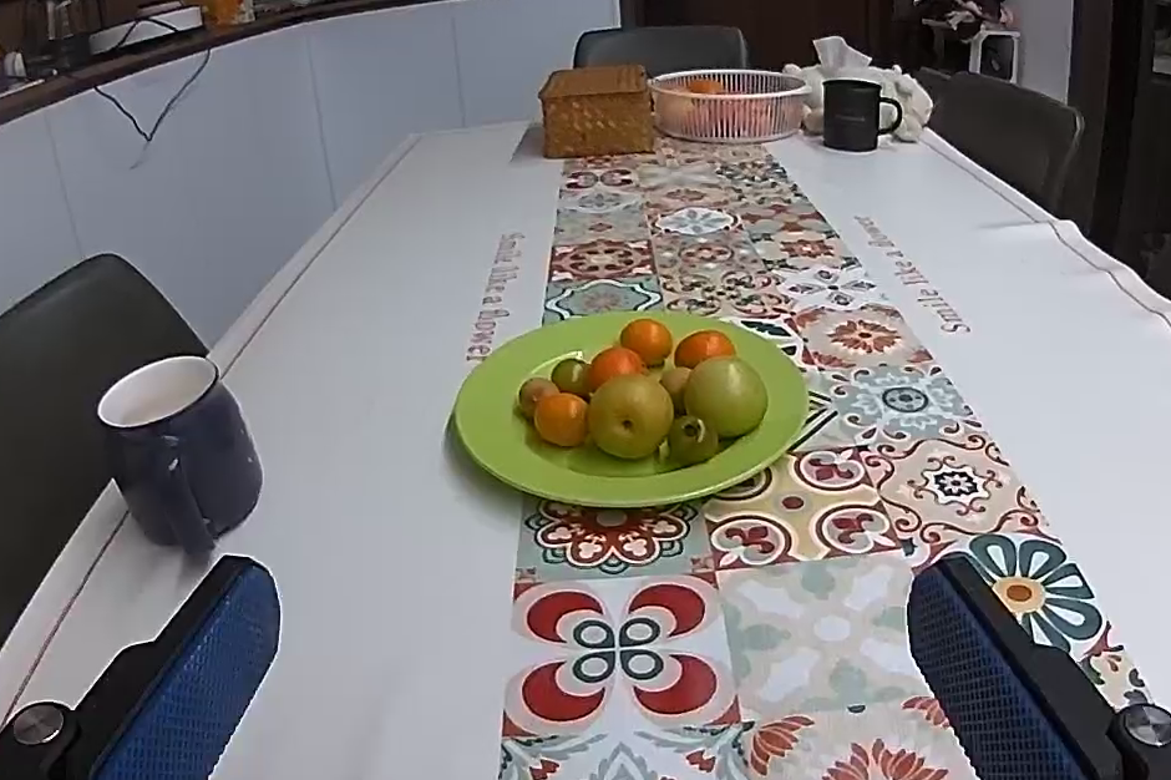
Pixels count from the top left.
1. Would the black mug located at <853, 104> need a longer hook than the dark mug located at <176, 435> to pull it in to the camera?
yes
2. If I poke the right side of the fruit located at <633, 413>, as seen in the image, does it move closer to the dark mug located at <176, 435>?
yes
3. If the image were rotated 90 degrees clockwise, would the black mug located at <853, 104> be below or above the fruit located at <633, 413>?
below
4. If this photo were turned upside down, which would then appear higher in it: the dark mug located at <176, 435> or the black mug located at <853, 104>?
the dark mug
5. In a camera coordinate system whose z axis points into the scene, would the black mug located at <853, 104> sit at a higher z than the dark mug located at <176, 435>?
yes
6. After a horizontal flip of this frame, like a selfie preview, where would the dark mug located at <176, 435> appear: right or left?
right
